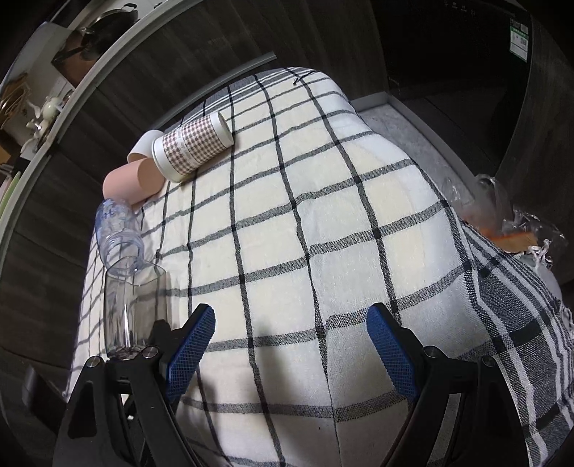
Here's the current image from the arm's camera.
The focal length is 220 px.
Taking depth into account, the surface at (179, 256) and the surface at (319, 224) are 14.8 centimetres apart.
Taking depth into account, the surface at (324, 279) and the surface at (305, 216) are 5.4 centimetres apart.
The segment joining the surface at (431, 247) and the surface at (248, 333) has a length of 14.3 centimetres.
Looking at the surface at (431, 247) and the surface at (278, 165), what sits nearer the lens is the surface at (431, 247).
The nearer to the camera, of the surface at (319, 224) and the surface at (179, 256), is the surface at (319, 224).
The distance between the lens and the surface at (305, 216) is 17.7 centimetres.
